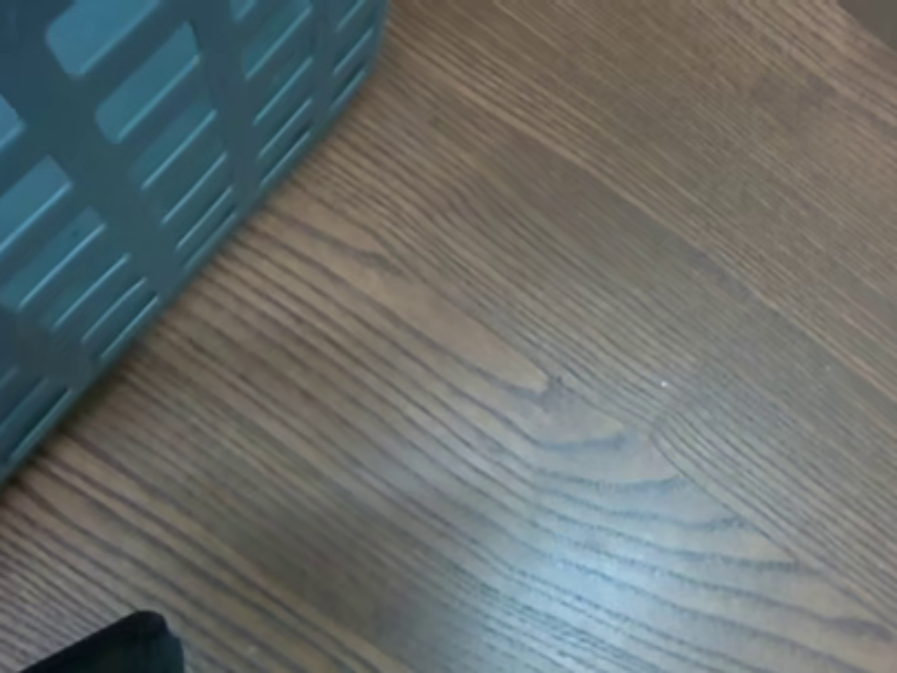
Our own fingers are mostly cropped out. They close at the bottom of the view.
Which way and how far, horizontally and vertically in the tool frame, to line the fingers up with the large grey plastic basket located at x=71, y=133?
left by 8.5 cm and up by 5.9 cm
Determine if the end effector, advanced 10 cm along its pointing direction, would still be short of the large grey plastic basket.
no
